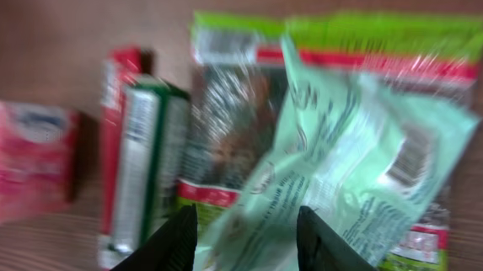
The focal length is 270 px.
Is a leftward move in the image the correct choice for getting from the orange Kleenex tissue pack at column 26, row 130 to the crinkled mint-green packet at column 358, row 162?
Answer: No.
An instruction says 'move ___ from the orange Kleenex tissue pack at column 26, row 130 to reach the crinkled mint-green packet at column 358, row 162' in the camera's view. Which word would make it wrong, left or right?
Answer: Left.
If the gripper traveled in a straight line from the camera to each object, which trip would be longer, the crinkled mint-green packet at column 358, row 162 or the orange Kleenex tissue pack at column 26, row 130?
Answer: The orange Kleenex tissue pack.
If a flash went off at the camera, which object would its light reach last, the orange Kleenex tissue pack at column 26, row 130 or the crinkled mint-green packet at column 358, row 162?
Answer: The orange Kleenex tissue pack.
